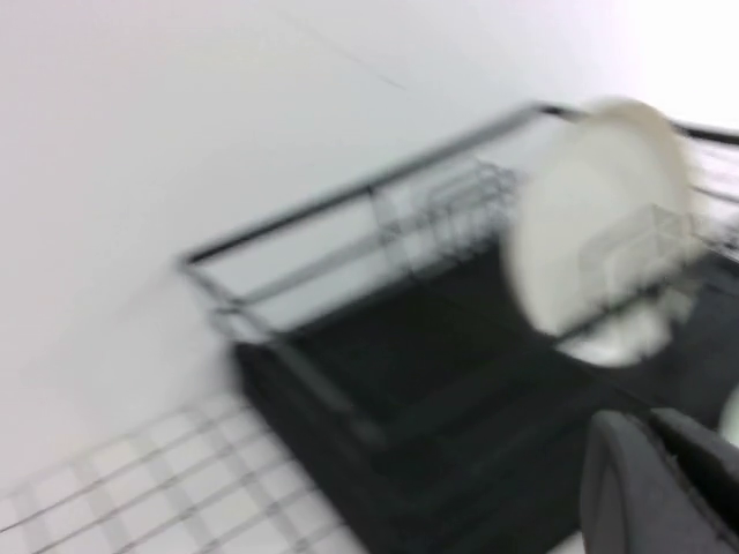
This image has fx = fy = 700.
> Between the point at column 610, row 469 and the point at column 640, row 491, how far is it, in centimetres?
Just about 1.3cm.
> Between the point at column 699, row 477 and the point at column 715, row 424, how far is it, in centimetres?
Just about 41.8cm.
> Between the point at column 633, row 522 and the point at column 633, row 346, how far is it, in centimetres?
Just about 44.4cm.
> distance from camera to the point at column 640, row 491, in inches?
Around 3.5in.
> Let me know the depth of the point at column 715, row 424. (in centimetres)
Close to 46.5cm.
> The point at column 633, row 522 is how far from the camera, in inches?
It's 3.3in away.
